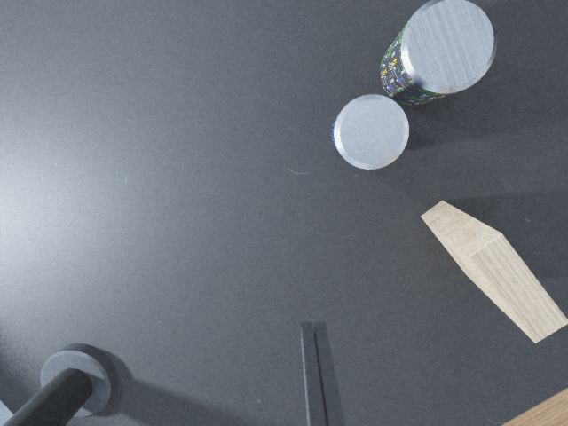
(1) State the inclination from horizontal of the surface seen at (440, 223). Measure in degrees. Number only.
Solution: 90
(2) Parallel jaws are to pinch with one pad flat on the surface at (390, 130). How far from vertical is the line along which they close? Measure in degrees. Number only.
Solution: 0
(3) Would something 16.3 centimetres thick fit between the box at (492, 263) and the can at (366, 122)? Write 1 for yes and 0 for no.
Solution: 0
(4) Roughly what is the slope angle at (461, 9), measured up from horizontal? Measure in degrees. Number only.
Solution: 0
